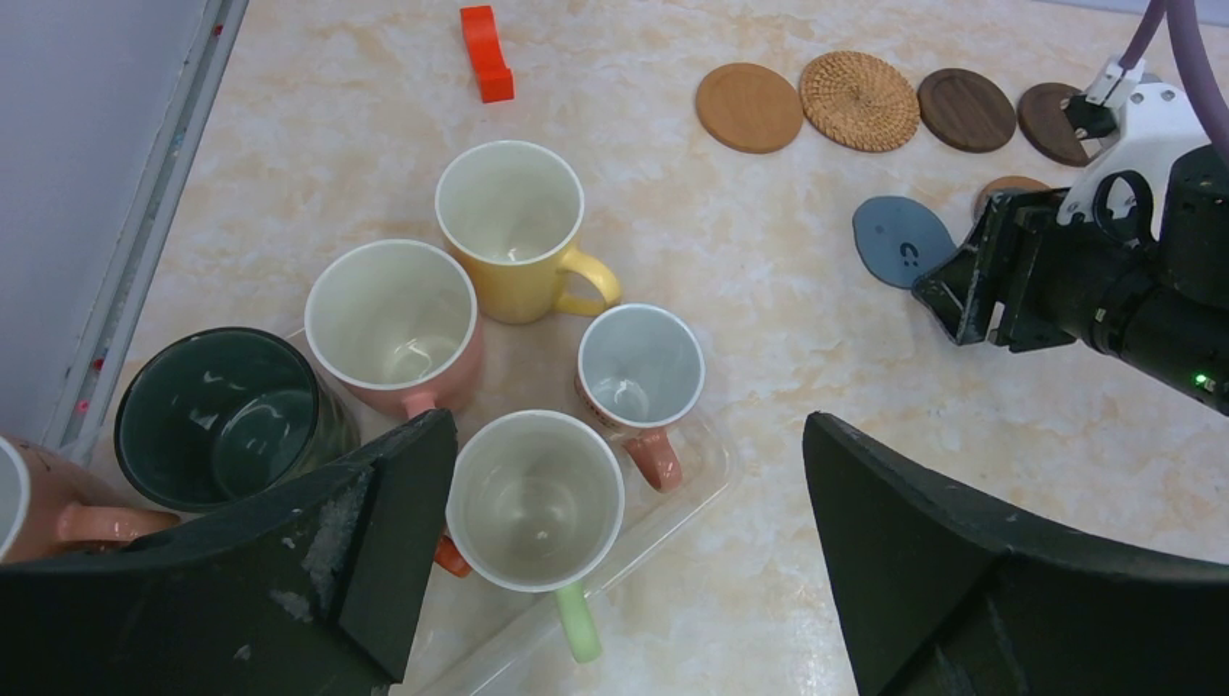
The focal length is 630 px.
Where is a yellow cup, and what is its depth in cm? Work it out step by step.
Position in the image: (509, 195)
Endpoints: (486, 144), (550, 309)
Apparent size = √((550 - 486)² + (309 - 144)²) = 177 px
True size ≈ 10.6 cm
Depth = focal length · true size / apparent size = 630 · 10.6 / 177 = 37.7 cm
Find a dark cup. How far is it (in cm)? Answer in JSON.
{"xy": [232, 421], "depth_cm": 36.0}
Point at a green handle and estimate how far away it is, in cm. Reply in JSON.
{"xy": [570, 595], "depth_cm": 28.2}
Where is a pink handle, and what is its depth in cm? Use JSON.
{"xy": [651, 450], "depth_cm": 33.4}
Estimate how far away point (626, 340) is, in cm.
36.4
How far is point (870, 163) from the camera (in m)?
0.515
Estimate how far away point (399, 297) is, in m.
0.354
